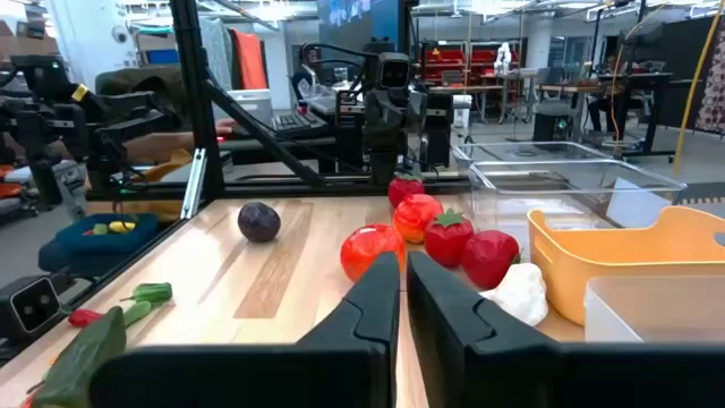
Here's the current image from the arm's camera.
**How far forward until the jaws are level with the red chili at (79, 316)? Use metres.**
0.222 m.

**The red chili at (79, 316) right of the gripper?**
Nope.

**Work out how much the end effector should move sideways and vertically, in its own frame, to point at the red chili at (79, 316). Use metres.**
0.315 m left; 0.188 m down.

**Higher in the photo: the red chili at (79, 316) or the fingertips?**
The fingertips.

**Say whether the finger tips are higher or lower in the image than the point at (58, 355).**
Higher.

